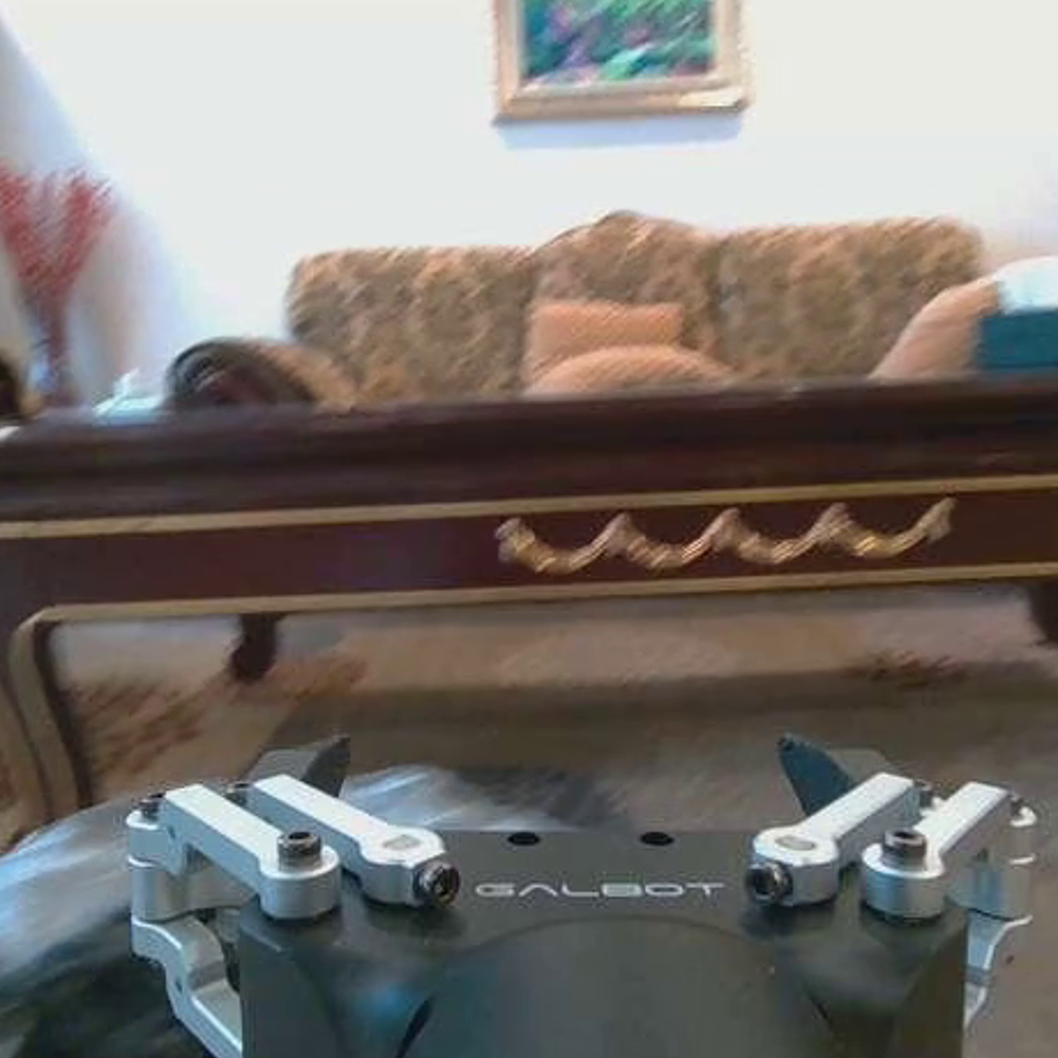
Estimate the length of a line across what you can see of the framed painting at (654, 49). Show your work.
Physical span ~ 75.9 cm
Opposite edges: (499, 53), (741, 47)
Span in the image = sqrt((741 - 499)**2 + (53 - 47)**2) = 242 px
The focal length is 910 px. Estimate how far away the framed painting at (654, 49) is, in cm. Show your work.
Depth = focal length * physical span / span in the image = 910 * 75.9 / 242 = 285.4 cm
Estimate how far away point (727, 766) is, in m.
1.24
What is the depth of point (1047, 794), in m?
1.10
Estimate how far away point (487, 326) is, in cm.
267.5
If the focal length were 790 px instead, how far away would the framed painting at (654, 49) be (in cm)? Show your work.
Depth = focal length * physical span / span in the image = 790 * 75.9 / 242 = 247.8 cm
